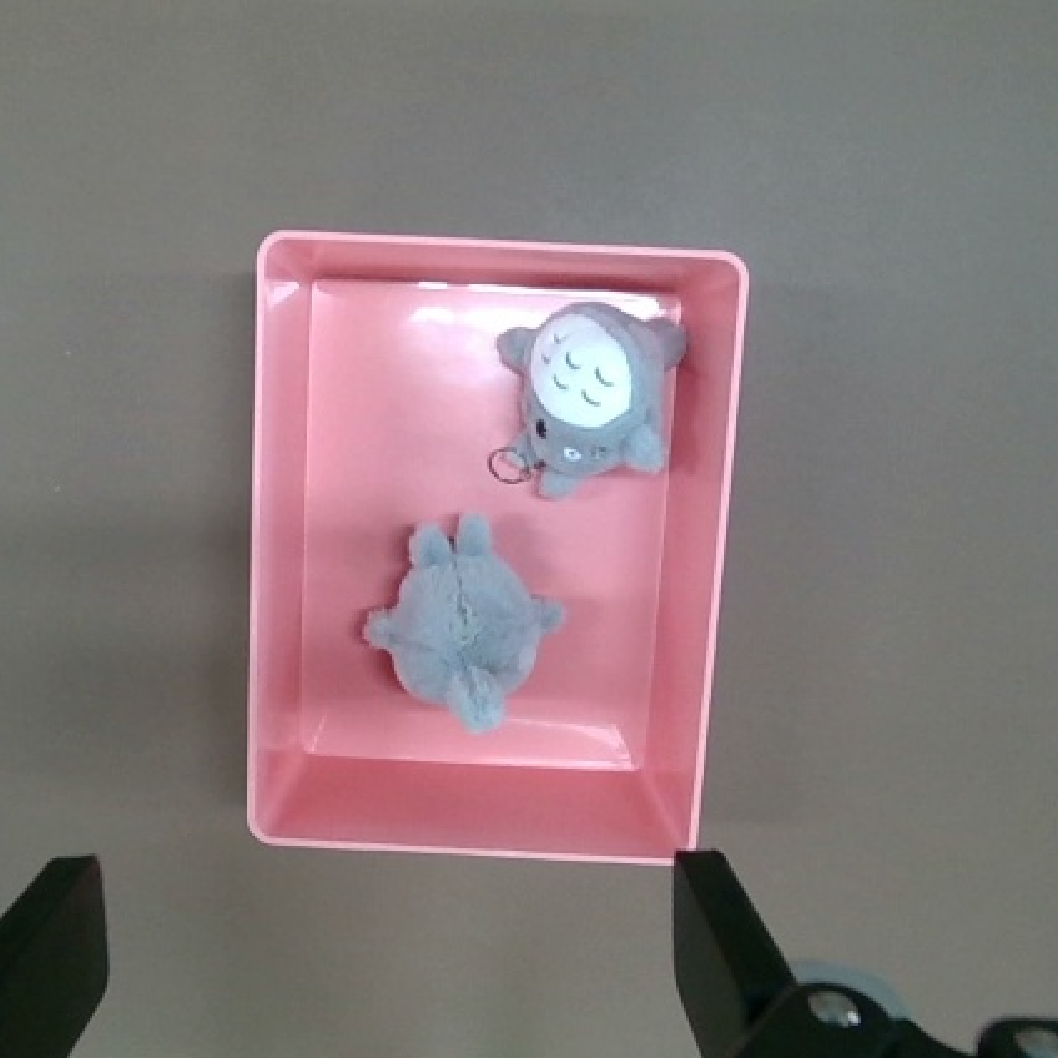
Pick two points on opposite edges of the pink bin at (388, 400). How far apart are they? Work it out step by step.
Actual span ≈ 24.6 cm
Edges: (252, 536), (723, 559)
Span in pixels = √((723 − 252)² + (559 − 536)²) = 472 px
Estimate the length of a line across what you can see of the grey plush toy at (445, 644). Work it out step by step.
Actual span ≈ 8.8 cm
Edges: (416, 694), (497, 560)
Span in pixels = √((497 − 416)² + (694 − 560)²) = 157 px
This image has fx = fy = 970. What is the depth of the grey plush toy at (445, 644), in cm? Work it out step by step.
Distance = focal length × actual span ÷ span in pixels = 970 × 8.8 ÷ 157 = 54.4 cm
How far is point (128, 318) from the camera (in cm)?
57.5
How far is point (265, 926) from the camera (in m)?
0.630
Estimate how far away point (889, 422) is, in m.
0.574
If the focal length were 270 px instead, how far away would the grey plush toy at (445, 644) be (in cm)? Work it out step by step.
Distance = focal length × actual span ÷ span in pixels = 270 × 8.8 ÷ 157 = 15.1 cm
